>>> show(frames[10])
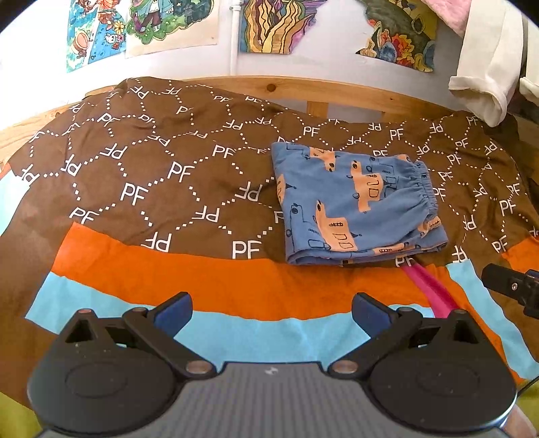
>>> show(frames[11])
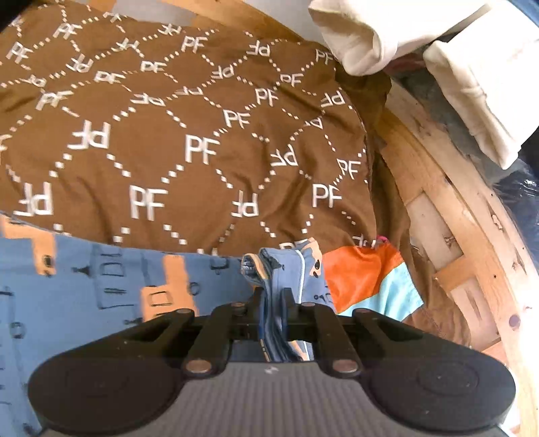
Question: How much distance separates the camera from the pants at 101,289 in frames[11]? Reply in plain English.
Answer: That's 14.0 cm.

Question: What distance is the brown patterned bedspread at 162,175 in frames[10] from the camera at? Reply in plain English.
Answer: Roughly 30.4 cm from the viewpoint.

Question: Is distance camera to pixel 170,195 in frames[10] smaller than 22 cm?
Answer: No

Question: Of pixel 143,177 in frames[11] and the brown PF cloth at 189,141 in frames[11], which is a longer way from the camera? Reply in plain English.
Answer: I'd go with the brown PF cloth at 189,141 in frames[11].

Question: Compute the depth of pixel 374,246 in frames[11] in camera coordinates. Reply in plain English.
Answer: 27.8 cm, roughly.

